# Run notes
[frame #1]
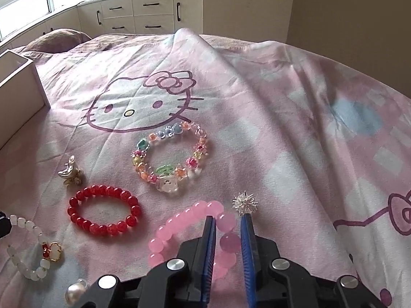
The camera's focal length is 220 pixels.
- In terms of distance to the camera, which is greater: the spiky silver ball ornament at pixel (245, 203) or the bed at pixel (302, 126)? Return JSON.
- {"estimate": "bed"}
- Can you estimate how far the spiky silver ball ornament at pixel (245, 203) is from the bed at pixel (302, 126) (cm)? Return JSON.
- {"estimate_cm": 11.6}
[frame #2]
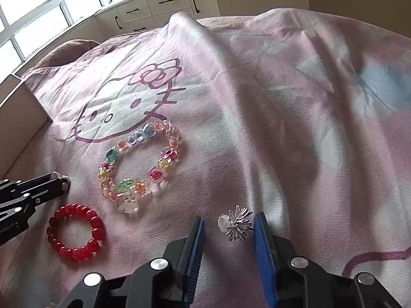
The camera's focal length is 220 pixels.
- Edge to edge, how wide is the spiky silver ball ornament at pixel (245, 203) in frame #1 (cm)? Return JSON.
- {"estimate_cm": 1.8}
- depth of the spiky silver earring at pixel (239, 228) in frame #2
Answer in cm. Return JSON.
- {"estimate_cm": 11.7}
